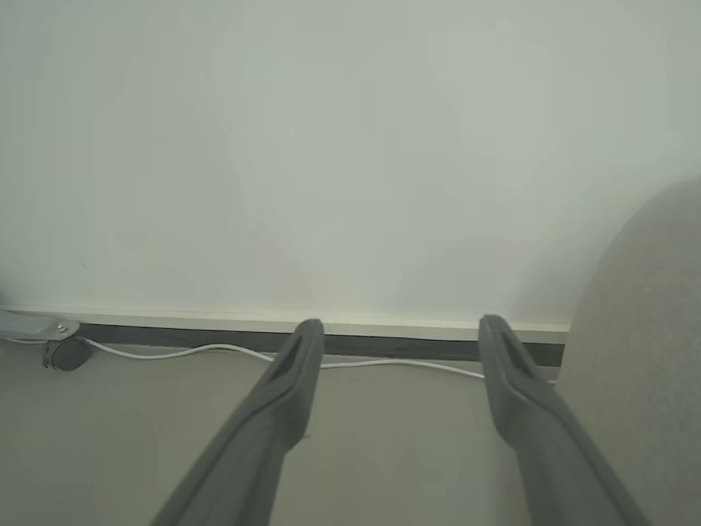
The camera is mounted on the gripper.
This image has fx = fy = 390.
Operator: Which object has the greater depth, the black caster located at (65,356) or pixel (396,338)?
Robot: black caster located at (65,356)
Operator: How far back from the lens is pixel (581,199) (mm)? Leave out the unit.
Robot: 413
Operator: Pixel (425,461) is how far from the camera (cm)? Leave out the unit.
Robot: 45.4
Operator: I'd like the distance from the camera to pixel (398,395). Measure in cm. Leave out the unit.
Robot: 54.6
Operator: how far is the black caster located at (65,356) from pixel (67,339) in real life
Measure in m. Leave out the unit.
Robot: 0.030
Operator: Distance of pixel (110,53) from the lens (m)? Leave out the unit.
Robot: 0.460
